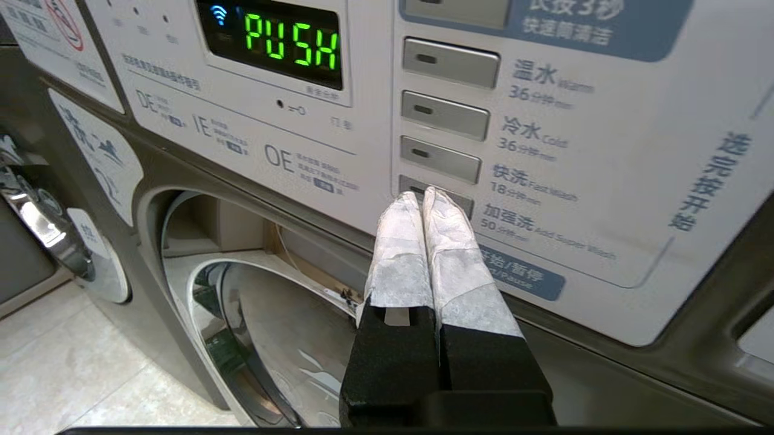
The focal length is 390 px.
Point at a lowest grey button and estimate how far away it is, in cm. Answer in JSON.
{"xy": [442, 113], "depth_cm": 12.0}
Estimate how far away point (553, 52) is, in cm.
9.5
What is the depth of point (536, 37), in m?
0.095
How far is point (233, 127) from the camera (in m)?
0.184
